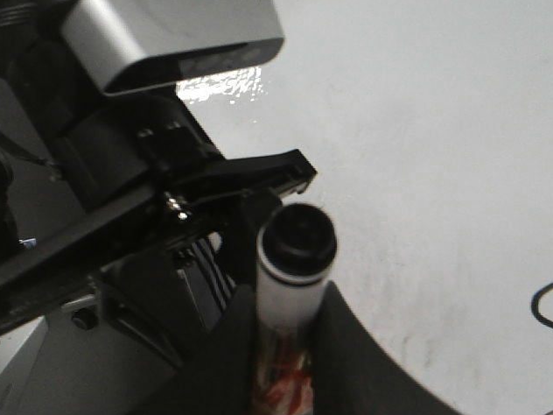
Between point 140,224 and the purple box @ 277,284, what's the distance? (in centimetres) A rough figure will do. no purple box visible
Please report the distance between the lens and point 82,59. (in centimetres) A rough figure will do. about 14 cm
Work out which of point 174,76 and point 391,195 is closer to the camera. point 174,76
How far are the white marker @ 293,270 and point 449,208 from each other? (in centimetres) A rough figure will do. about 22 cm
